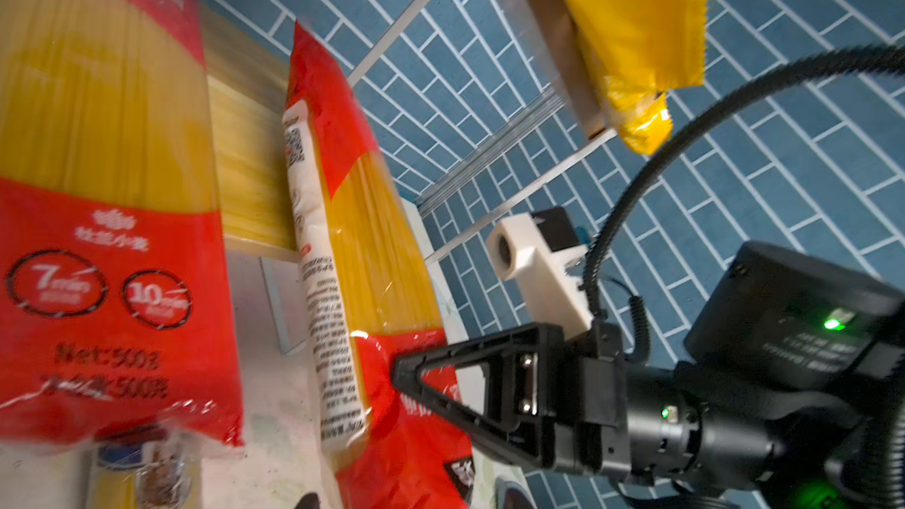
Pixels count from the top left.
The forward offset of the red-ended pasta package at pixel <399, 457> from the gripper's fingertips along the gripper's pointing direction is 1.8 in.
The off-center distance of the red-ended pasta package at pixel <399, 457> from the gripper centerline is 0.2 in left.
